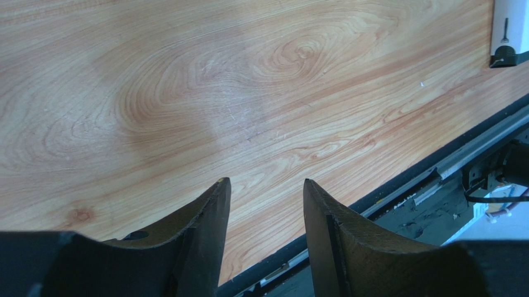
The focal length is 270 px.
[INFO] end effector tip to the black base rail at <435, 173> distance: 12.1 inches
